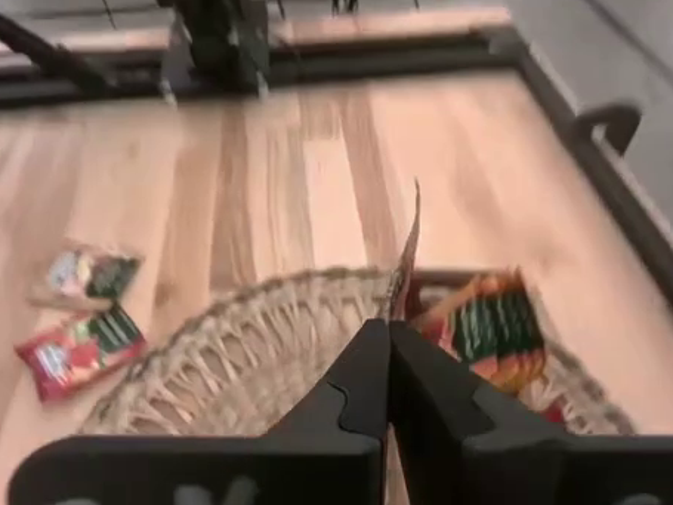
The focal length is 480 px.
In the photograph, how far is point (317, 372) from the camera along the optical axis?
0.333m

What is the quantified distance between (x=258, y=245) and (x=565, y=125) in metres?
0.336

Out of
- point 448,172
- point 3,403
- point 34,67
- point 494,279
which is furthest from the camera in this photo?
point 34,67

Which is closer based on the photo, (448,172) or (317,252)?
(317,252)

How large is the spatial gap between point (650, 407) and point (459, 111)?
1.139ft

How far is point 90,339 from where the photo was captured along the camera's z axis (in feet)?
1.166

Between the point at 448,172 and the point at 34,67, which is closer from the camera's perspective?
the point at 448,172

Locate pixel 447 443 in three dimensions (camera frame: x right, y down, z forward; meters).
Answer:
(0.015, 0.025, 0.063)

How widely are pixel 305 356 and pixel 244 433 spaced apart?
0.217ft

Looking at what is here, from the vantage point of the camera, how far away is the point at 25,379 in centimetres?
33.9

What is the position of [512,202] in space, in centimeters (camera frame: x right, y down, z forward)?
(16.3, -4.6, 44.1)

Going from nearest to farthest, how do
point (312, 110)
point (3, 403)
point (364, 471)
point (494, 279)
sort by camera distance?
point (364, 471), point (494, 279), point (3, 403), point (312, 110)

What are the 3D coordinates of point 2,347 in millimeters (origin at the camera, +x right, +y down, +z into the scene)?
(-250, 71, 356)

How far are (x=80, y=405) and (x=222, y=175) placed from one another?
0.242 metres

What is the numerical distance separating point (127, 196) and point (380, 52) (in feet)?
1.139

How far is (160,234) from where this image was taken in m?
0.426

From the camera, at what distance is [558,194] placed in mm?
444

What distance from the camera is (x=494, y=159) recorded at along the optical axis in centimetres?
47.9

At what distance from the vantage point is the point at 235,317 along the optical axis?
36.4 cm

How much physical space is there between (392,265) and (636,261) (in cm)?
20.2

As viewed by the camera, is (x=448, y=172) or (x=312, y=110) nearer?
(x=448, y=172)

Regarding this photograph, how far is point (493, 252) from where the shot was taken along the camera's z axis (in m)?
0.403

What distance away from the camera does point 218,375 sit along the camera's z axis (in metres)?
0.334
